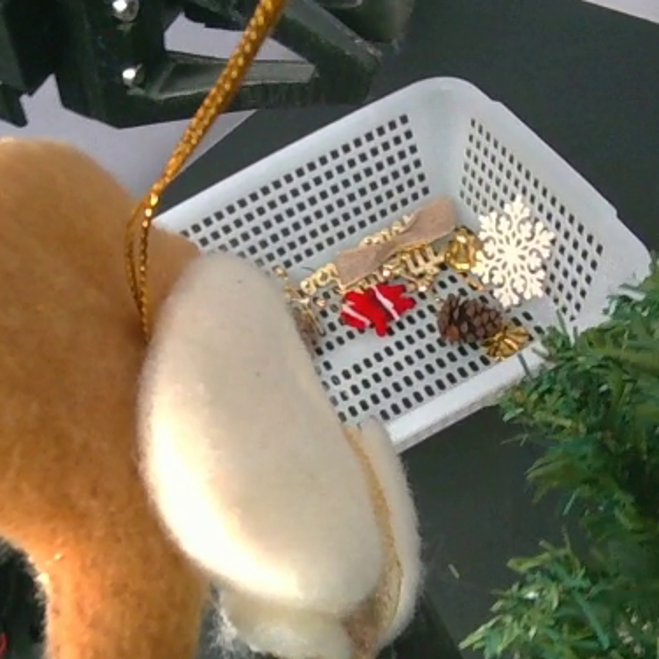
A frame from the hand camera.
<question>If the pinecone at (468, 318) and the felt ornament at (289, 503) were slid sideways until both sat on one line of sight from the camera, which would be hidden behind the other, the felt ornament or the pinecone?</question>
<answer>The pinecone.</answer>
<question>Which statement about distance from the camera is true: the felt ornament is nearer or the pinecone is nearer?</question>
<answer>The felt ornament is nearer.</answer>
<question>Rotate this image 180 degrees: would the felt ornament then appear lower than the pinecone?</question>
<answer>No.</answer>
<question>If the felt ornament were spun around to face directly toward the pinecone, which side of the picture would it be facing, right or left?</question>
<answer>Right.</answer>
<question>A puck slides from the pinecone horizontally toward the left border of the image. Will it go over the image's central vertical line?</question>
<answer>Yes.</answer>
